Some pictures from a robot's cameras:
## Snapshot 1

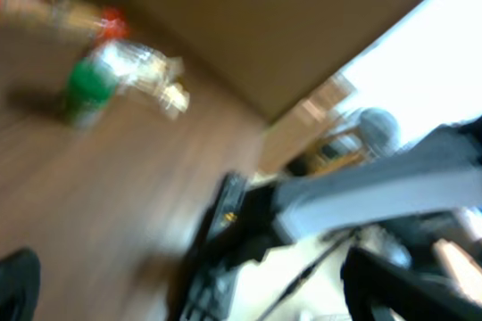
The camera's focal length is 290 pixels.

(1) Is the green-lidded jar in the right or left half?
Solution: Left
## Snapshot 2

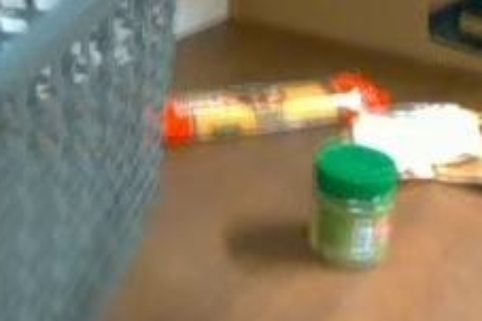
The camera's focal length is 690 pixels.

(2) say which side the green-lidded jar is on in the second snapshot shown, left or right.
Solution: Right
